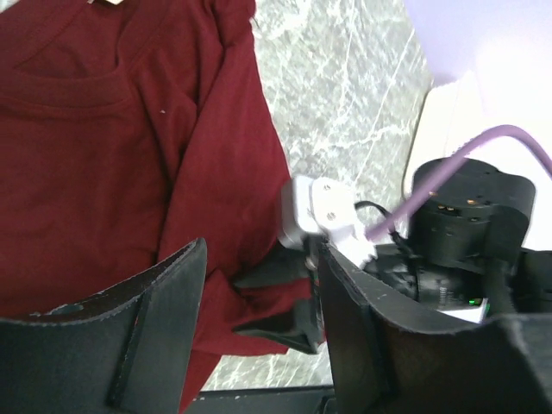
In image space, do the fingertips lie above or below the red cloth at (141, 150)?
below

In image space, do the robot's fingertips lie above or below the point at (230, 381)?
above

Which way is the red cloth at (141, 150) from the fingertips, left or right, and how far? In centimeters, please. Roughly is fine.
left by 10 centimeters

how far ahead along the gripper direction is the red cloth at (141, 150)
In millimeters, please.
118 millimeters

